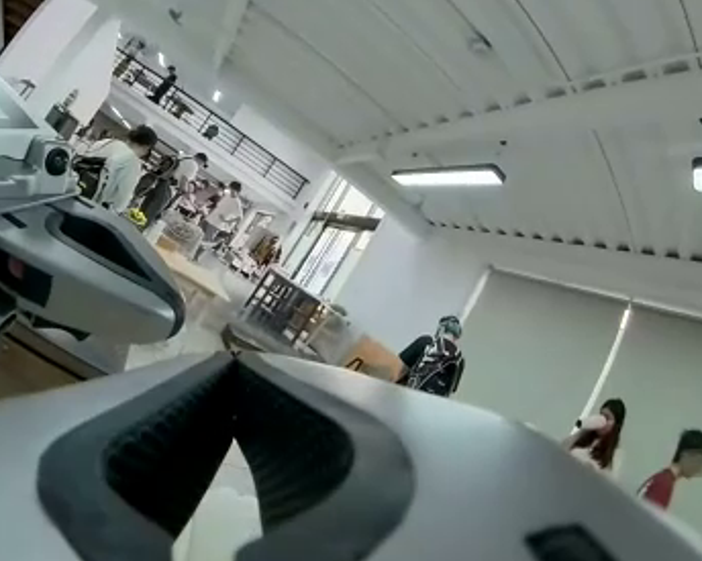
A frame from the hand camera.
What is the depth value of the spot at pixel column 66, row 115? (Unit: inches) Around 99.4in.
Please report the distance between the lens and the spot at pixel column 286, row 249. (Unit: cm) I'd estimate 528.5cm.
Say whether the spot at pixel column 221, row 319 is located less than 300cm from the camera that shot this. no
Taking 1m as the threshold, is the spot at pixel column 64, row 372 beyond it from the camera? no
